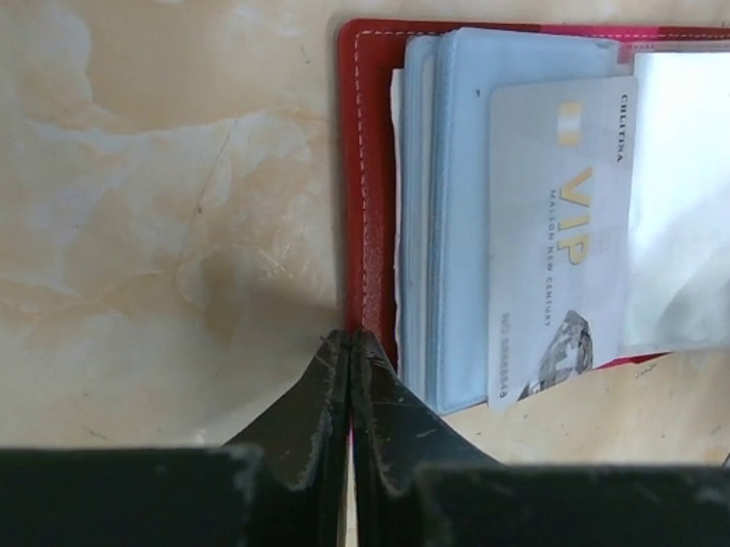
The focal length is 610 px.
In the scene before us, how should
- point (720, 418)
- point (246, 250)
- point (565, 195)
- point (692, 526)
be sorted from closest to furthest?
point (692, 526), point (246, 250), point (565, 195), point (720, 418)

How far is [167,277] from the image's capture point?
12.9cm

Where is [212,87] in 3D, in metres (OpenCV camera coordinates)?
(-0.032, -0.038, 0.124)

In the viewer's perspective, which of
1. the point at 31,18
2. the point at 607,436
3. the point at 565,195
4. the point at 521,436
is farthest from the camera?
the point at 607,436

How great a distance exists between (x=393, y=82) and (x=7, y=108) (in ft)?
0.258

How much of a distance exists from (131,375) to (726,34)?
204 millimetres

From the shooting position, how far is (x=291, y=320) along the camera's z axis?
0.145 meters

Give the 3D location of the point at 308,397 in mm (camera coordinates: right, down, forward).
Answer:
(-10, 21, 101)

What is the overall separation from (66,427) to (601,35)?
0.169m

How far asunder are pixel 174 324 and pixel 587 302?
0.112m

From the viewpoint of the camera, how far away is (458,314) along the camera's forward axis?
0.151 meters

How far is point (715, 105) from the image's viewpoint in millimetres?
169

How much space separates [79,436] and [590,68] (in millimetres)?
150

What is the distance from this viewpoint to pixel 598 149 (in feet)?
0.527

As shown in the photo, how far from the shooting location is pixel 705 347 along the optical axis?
19.3cm

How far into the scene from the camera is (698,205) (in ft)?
0.577

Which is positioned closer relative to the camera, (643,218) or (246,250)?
(246,250)

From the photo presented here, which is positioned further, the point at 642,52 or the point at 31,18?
the point at 642,52

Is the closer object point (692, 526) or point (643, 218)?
point (692, 526)

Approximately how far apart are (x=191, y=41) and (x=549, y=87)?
8.4 cm

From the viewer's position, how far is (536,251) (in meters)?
0.158

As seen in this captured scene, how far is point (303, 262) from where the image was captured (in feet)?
0.470

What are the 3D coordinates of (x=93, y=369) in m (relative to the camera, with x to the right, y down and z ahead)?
(-0.057, 0.020, 0.125)
